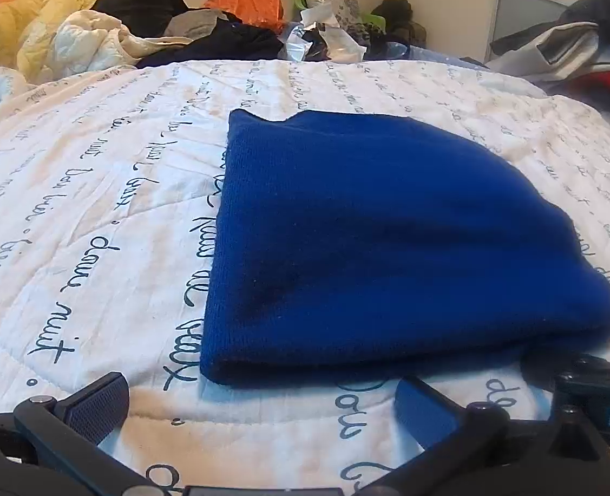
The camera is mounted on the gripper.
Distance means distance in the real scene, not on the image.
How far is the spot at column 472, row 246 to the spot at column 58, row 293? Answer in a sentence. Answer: From the spot at column 472, row 246 to the spot at column 58, row 293 it is 21.3 cm.
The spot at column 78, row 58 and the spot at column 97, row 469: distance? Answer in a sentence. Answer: distance from the spot at column 78, row 58 to the spot at column 97, row 469 is roughly 84.8 cm
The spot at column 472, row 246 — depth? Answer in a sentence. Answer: The camera sees the spot at column 472, row 246 at a depth of 19.7 cm.
